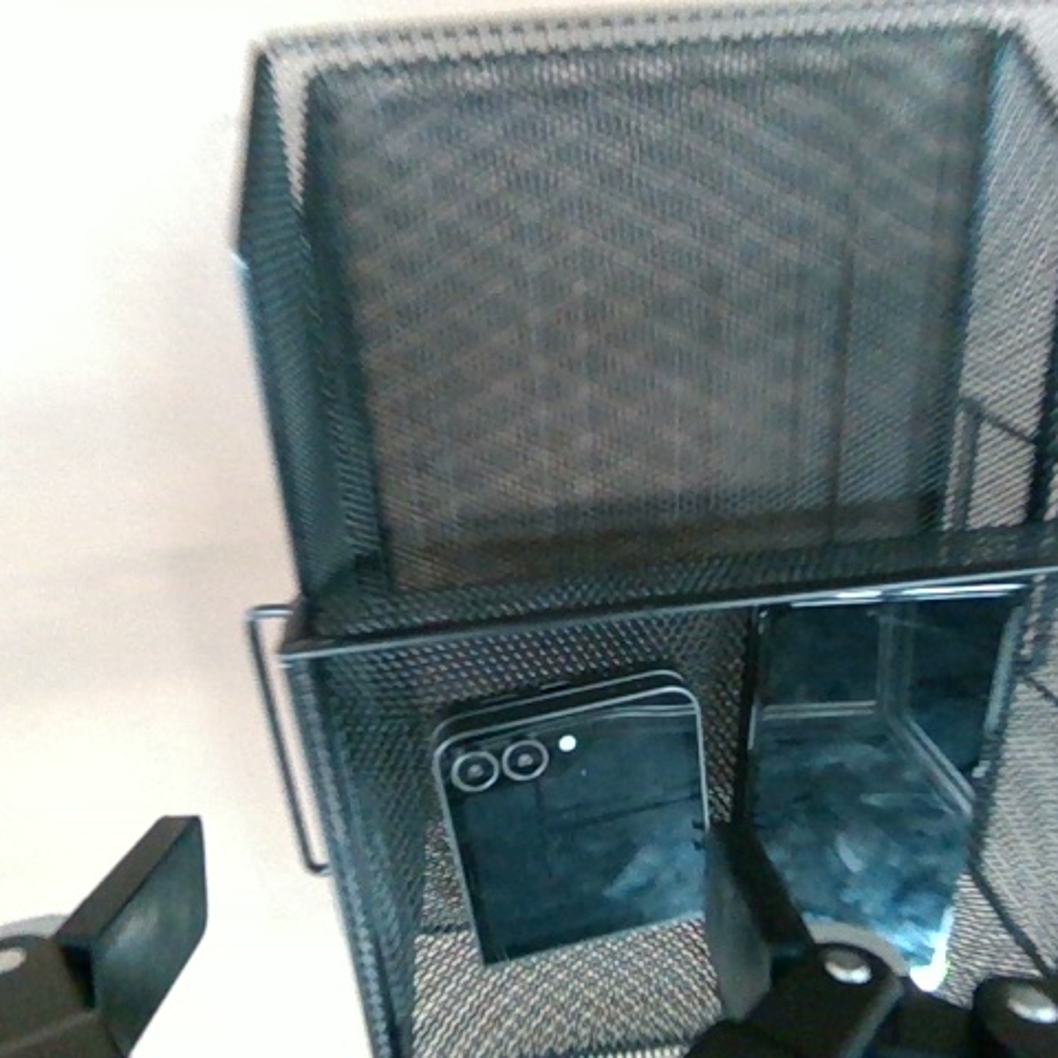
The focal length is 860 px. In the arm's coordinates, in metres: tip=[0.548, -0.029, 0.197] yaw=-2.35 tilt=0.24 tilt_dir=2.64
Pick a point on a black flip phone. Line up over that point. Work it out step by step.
Black flip phone: at (567, 818)
Going straight down, the gripper lands at: (458, 680)
Error right in the image: about 0.028 m
Error up in the image: about -0.041 m
Image right, in the arm's axes = (cos(yaw), sin(yaw)) = (cos(-2.35), sin(-2.35)) = (-0.703, -0.711)
Image up, in the arm's axes = (-sin(yaw), cos(yaw)) = (0.711, -0.703)
Move = error right * image right + error up * image up = 0.028 * (-0.703, -0.711) + (-0.041) * (0.711, -0.703) = (-0.049, 0.009) m
Target = tip + move = (0.548, -0.029) + (-0.049, 0.009) = (0.499, -0.020) m
Length of the move = sqrt((-0.049)^2 + 0.009^2) = 0.050 m
Lined up already (within 0.02 m)? 0.050 >= 0.02, so no
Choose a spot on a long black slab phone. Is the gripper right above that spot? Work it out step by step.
Long black slab phone: at (869, 772)
Going straight down, the gripper lands at: (458, 680)
Error right in the image: about 0.114 m
Error up in the image: about -0.035 m
Image right, in the arm's axes = (cos(yaw), sin(yaw)) = (cos(-2.35), sin(-2.35)) = (-0.703, -0.711)
Image up, in the arm's axes = (-sin(yaw), cos(yaw)) = (0.711, -0.703)
Move = error right * image right + error up * image up = 0.114 * (-0.703, -0.711) + (-0.035) * (0.711, -0.703) = (-0.105, -0.056) m
Target = tip + move = (0.548, -0.029) + (-0.105, -0.056) = (0.443, -0.085) m
Length of the move = sqrt((-0.105)^2 + (-0.056)^2) = 0.119 m
Lined up (within 0.02 m)? 0.119 >= 0.02, so no
